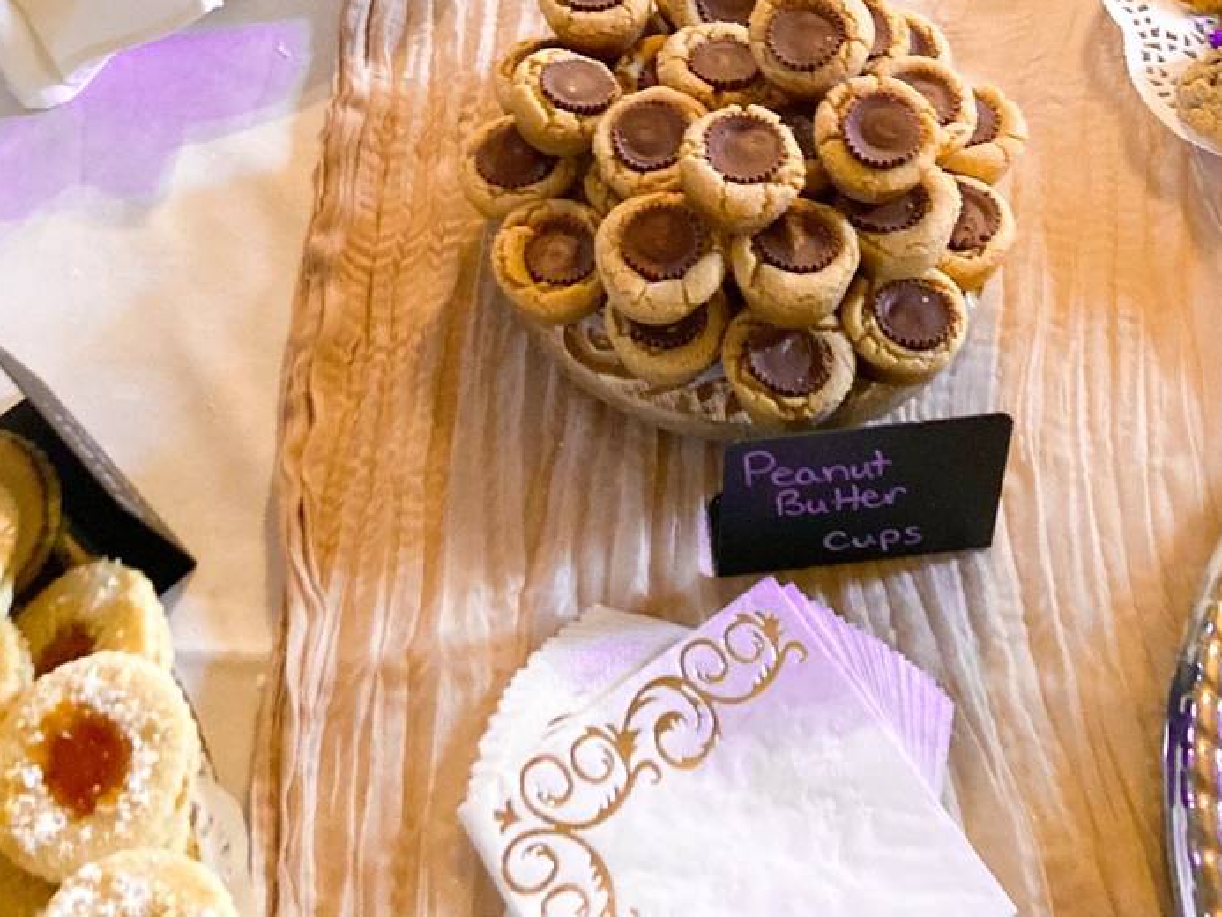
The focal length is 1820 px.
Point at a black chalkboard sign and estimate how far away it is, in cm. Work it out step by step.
Location: (861, 496)
Endpoints: (709, 521), (1005, 468)
Apparent span = √((1005 - 709)² + (521 - 468)²) = 301 px
Physical span ≈ 10.0 cm
Depth = focal length · physical span / apparent span = 1820 · 10.0 / 301 = 60.5 cm
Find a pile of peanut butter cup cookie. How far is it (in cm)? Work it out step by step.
Location: (743, 178)
Endpoints: (499, 99), (1002, 253)
Apparent span = √((1002 - 499)² + (253 - 99)²) = 526 px
Physical span ≈ 17.9 cm
Depth = focal length · physical span / apparent span = 1820 · 17.9 / 526 = 61.9 cm
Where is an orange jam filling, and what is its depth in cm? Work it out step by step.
Location: (83, 759)
Endpoints: (76, 706), (92, 813)
Apparent span = √((92 - 76)² + (813 - 706)²) = 108 px
Physical span ≈ 2.9 cm
Depth = focal length · physical span / apparent span = 1820 · 2.9 / 108 = 48.9 cm
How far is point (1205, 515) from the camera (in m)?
0.67
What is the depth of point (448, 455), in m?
0.68
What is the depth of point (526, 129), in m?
0.64
